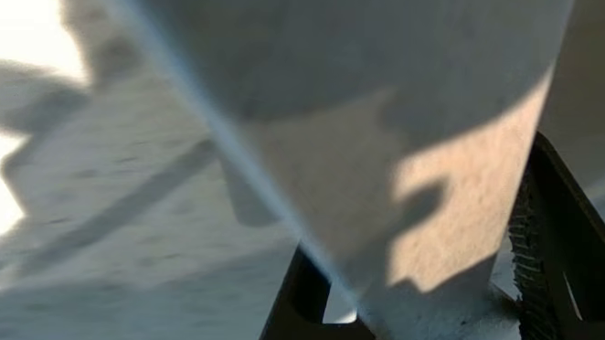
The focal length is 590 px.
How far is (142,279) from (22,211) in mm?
37

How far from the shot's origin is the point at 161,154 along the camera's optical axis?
14.3cm

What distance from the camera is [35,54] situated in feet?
0.400

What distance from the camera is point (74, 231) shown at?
0.486 feet

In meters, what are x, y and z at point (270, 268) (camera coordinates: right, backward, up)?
(-0.009, -0.180, -0.029)

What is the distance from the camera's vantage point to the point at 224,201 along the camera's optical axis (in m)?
0.158

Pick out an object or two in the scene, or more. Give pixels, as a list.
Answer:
- board [349, 15]

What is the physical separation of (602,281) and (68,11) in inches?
4.18

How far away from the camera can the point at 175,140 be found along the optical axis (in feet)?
0.466

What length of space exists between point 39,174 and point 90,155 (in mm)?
11

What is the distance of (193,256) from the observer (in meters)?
0.166

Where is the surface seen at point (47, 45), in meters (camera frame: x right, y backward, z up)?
(-0.048, -0.121, 0.024)

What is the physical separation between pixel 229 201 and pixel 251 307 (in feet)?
0.149

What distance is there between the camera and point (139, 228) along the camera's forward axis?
0.154m

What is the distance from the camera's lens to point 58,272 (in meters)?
0.154
